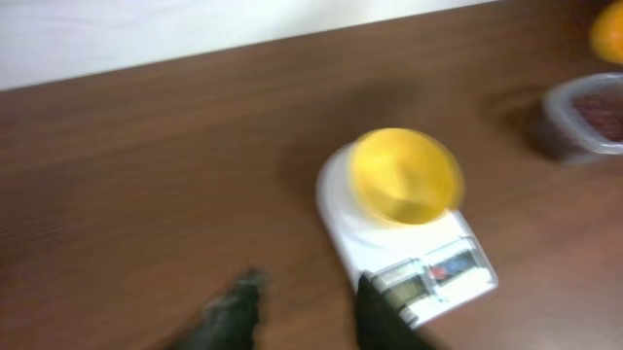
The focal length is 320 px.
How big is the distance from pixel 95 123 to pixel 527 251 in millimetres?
601

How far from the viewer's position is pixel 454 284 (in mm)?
353

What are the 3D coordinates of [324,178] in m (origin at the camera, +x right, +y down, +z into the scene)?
(0.017, 0.004, 0.422)

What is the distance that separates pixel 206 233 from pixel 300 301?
13.5cm

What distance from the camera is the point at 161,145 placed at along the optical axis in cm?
42.8

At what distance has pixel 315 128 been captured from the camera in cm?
46.5

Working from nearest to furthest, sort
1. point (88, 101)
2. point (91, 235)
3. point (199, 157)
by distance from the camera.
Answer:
1. point (91, 235)
2. point (199, 157)
3. point (88, 101)

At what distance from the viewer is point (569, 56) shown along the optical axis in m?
0.609

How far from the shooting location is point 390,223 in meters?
0.323

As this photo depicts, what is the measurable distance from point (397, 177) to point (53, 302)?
40.0 cm

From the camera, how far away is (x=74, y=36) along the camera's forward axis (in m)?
0.426

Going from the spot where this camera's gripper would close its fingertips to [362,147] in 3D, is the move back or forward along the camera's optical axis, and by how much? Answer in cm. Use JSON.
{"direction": "forward", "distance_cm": 25.8}

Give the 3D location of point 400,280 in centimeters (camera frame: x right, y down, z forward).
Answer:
(9.8, 11.6, 34.7)

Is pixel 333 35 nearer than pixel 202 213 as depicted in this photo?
No

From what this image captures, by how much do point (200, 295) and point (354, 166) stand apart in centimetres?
21.8

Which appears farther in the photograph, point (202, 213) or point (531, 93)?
point (531, 93)

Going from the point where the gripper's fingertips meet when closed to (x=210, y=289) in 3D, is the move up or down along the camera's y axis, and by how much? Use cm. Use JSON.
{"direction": "down", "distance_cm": 9.1}

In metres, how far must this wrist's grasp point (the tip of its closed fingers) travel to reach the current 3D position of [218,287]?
0.285

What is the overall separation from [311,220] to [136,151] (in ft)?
0.826

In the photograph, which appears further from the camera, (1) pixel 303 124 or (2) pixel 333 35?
(2) pixel 333 35

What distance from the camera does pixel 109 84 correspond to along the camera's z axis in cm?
47.2

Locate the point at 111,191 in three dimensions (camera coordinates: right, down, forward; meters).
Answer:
(-0.249, 0.019, 0.390)

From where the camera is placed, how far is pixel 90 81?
472 millimetres

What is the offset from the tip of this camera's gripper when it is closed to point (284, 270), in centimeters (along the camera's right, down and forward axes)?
(-3.0, 7.5, 26.6)

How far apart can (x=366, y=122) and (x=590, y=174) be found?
1.132 feet

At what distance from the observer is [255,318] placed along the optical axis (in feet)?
0.248

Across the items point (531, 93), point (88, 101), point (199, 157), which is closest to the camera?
point (199, 157)
